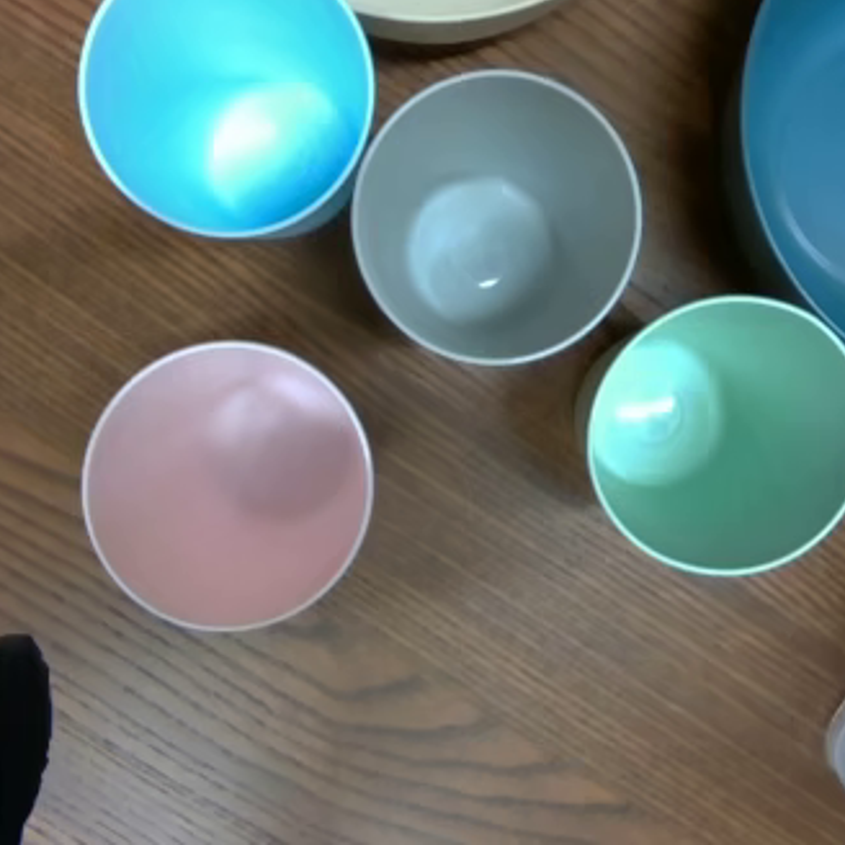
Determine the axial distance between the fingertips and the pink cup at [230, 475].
about 18.0 cm
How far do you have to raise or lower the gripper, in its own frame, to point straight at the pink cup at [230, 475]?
8.6 cm down
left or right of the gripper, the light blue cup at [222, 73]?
left
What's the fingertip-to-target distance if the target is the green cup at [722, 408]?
about 23.2 cm
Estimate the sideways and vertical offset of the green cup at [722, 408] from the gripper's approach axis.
9.4 cm right and 7.0 cm down
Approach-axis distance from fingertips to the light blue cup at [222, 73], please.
about 22.5 cm
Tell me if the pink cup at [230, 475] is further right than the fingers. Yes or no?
no
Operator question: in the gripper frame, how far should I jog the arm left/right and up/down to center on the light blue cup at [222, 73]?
8.1 cm left and 4.3 cm up
